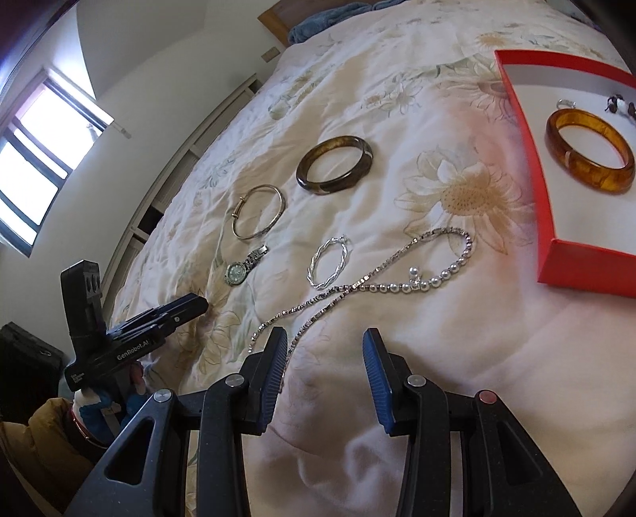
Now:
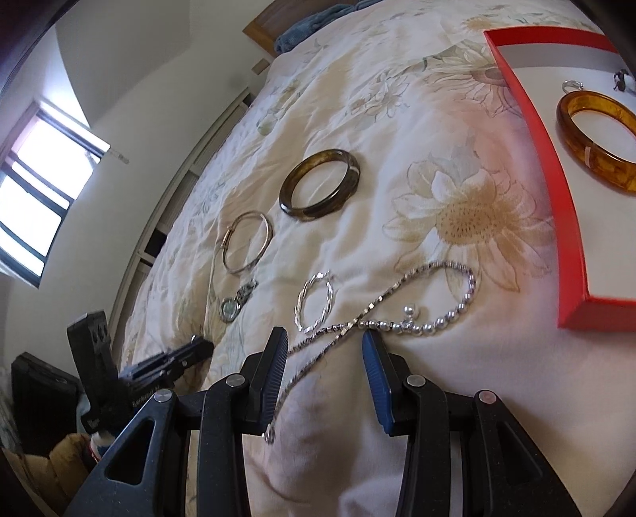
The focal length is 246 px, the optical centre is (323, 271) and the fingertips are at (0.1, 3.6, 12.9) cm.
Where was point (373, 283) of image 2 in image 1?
[384, 243]
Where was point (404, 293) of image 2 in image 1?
[410, 257]
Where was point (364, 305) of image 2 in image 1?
[375, 264]
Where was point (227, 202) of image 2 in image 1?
[240, 175]
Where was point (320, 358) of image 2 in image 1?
[330, 308]
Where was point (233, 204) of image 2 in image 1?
[247, 177]
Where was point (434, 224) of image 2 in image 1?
[439, 199]
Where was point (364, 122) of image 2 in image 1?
[378, 116]
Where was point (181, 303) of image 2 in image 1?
[184, 266]
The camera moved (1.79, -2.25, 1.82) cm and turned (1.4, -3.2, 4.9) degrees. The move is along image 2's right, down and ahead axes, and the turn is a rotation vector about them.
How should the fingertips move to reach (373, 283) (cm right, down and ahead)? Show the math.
Match in image 1: (384, 243)
Lens distortion: small
Corrected for the turn = (384, 243) rotated by (-1.4, 3.2, -4.9) degrees = (396, 243)
Disparity in y = 243 - 283 = -40 px
Pixels from centre = 243 - 271 = -28 px
Depth = (focal length · move down - pixels from centre · move ahead) / disparity = (246 · (-2.25) - (-28) · 1.82) / (-40) = (-553.5 - (-50.96)) / (-40) = -502.54 / (-40) = 12.6 cm
Right of the camera = (x - centre x) · depth / focal length = (373 - 323) · 12.6 / 246 = 2.6 cm
Down from the camera = (y - centre y) · depth / focal length = (283 - 271) · 12.6 / 246 = 0.6 cm
Offset = (right, down, depth) - fingertips = (2.6, 0.6, 12.6) - (0.1, 3.6, 12.9) = (2.5, -3.0, -0.3) cm
Would the fingertips close on that exact spot? no
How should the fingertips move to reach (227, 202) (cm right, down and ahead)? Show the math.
Match in image 1: (240, 175)
Lens distortion: small
Corrected for the turn = (240, 175) rotated by (-1.4, 3.2, -4.9) degrees = (248, 190)
Disparity in x = 248 - 227 = 21 px
Pixels from centre = 248 - 323 = -75 px
Depth = (focal length · move right - pixels from centre · move ahead) / disparity = (246 · 1.79 - (-75) · 1.82) / 21 = (440.34 - (-136.5)) / 21 = 576.84 / 21 = 27.5 cm
Right of the camera ≈ -11.8 cm
Down from the camera ≈ -8.4 cm
Offset = (right, down, depth) - fingertips = (-11.8, -8.4, 27.5) - (0.1, 3.6, 12.9) = (-11.9, -12.0, 14.6) cm
Would the fingertips close on that exact spot? no
